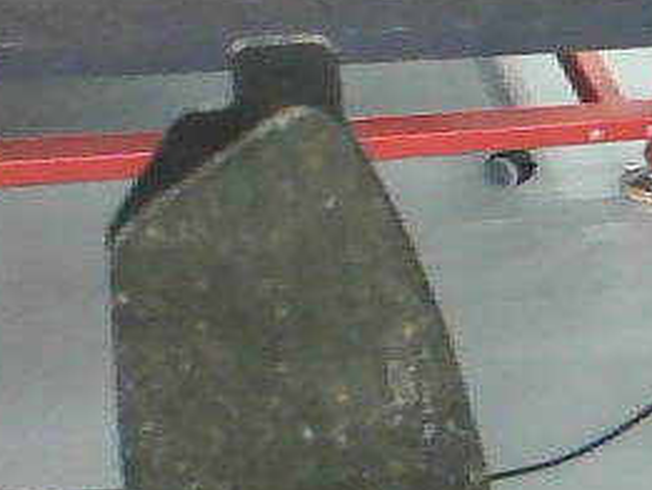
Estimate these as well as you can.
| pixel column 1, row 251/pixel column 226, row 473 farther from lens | pixel column 1, row 251 |
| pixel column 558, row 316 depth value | 5.4 feet |
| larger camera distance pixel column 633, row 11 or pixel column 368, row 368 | pixel column 633, row 11 |
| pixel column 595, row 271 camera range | 5.6 feet |
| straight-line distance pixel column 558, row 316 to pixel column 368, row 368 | 5.2 feet |
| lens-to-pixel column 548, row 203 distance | 5.9 feet |
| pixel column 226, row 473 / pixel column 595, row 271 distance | 5.4 feet |
